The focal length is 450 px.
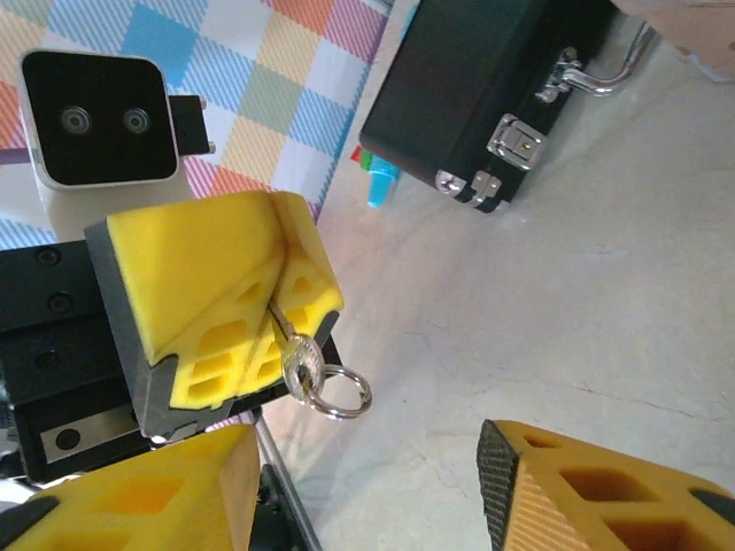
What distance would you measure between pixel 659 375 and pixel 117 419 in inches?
9.22

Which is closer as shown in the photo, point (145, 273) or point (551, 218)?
point (145, 273)

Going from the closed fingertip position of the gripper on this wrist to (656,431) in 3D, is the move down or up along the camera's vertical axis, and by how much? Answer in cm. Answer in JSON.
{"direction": "down", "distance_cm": 3.8}

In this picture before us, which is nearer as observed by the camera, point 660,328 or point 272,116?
point 660,328

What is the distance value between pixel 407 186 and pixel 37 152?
1.282ft

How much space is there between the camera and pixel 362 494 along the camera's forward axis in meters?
0.404

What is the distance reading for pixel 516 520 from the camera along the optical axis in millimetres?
72

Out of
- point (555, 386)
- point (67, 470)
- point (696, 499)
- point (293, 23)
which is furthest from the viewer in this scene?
point (293, 23)

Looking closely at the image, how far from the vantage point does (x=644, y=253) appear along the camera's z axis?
241 millimetres

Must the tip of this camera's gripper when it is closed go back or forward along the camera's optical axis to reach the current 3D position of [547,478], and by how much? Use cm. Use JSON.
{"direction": "back", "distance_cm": 2.5}

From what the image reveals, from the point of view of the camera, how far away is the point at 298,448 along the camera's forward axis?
1.798 feet

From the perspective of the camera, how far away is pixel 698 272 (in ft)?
0.706

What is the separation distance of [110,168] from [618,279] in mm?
251

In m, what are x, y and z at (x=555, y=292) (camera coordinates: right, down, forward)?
(0.122, 0.010, 0.285)

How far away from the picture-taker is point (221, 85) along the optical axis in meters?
0.701

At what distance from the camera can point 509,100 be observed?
0.974 feet

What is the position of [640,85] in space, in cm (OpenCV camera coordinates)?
(17.0, -11.7, 27.3)

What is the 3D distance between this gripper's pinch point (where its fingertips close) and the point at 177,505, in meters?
0.041

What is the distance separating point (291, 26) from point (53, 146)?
0.690 m

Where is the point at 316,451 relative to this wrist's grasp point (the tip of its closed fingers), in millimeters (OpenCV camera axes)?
(-53, 161, 413)

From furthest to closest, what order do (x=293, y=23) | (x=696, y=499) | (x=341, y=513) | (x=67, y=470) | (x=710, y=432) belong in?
(x=293, y=23)
(x=341, y=513)
(x=710, y=432)
(x=67, y=470)
(x=696, y=499)

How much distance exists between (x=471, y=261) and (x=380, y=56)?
0.464m

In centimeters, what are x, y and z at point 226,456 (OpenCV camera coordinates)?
(-2.3, 3.0, 7.5)

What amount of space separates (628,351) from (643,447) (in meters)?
0.047

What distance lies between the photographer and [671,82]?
0.256 meters

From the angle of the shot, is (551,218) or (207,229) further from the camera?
(551,218)

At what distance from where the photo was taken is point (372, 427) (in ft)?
1.382
